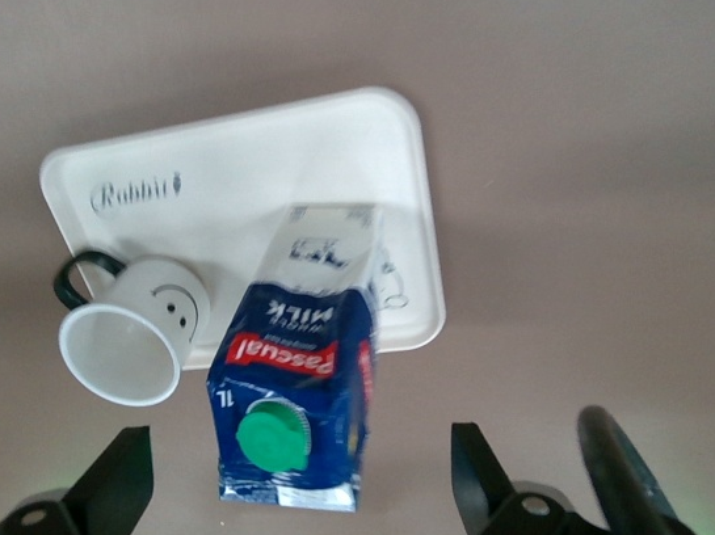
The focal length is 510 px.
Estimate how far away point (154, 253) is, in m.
0.44
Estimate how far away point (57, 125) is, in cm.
40.2
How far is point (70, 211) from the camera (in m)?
0.43
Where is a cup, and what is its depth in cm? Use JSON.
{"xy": [126, 342], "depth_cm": 42.2}
